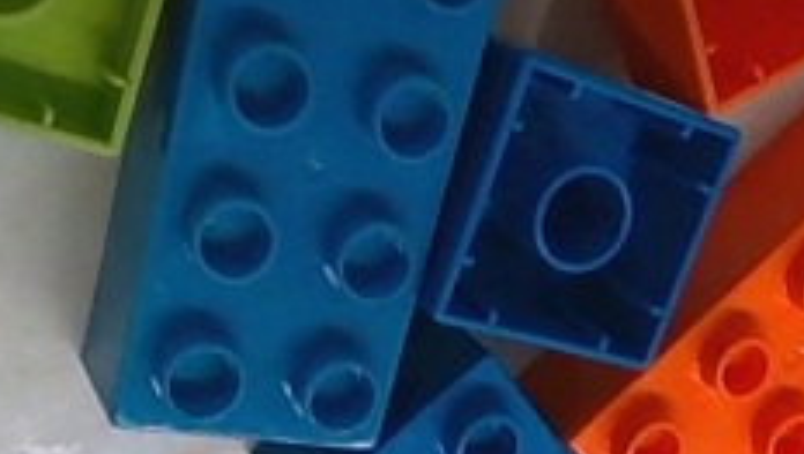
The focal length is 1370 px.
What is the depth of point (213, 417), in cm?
14.8
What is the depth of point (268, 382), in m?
0.154
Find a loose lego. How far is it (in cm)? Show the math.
Pixel: (466, 268)
Edges: (542, 348), (618, 85)
Size in pixels = √((618 − 542)² + (348 − 85)²) = 274 px
Real size ≈ 3.1 cm
Distance = focal length × real size / size in pixels = 1370 × 3.1 / 274 = 15.5 cm
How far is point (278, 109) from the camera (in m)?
0.140
